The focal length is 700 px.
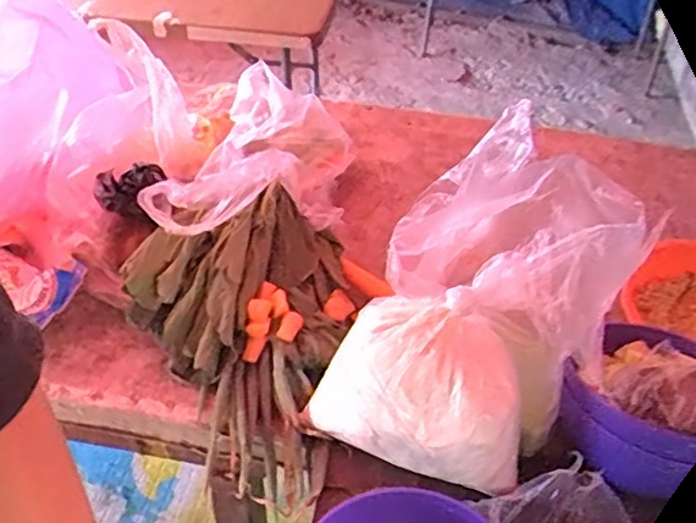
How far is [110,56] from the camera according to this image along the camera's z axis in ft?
2.37

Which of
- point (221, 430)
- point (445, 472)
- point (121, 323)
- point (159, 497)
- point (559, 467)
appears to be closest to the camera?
point (559, 467)

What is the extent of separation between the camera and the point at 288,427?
590mm

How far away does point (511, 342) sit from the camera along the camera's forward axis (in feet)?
1.88

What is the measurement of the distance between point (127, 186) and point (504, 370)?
0.40 m

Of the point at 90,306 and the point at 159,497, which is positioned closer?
the point at 90,306

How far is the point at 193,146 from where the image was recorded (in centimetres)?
75.9

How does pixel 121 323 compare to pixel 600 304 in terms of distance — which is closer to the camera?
pixel 600 304

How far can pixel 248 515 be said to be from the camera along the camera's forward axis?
0.68m

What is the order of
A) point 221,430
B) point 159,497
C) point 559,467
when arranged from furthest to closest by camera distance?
1. point 159,497
2. point 221,430
3. point 559,467

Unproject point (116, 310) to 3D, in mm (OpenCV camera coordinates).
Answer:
(-224, 48, 673)

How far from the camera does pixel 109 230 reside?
0.69 m

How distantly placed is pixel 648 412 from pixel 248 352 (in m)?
0.34

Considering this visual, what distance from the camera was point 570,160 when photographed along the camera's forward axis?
56.5 centimetres

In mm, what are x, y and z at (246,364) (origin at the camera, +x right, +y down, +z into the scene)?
(-93, 94, 631)

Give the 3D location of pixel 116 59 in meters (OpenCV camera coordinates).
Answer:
(-0.243, -0.212, 0.731)

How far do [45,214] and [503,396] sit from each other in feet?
1.56

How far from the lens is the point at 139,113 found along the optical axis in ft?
2.44

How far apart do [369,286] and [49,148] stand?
0.34 metres

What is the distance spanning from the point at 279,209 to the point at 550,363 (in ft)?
1.01

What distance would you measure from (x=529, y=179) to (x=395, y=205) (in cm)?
32.0

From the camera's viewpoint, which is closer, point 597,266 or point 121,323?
point 597,266

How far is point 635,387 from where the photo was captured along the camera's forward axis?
53.8cm
